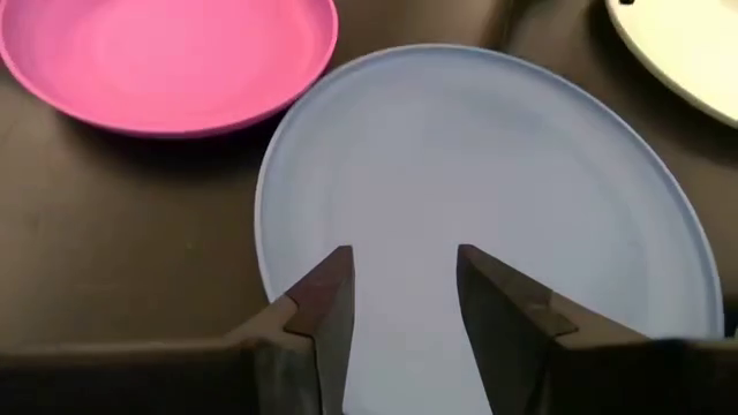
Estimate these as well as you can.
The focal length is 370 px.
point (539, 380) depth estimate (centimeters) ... 6
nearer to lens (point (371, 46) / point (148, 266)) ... point (148, 266)
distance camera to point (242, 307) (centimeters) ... 18
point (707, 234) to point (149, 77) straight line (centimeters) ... 38
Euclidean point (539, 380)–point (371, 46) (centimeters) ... 27
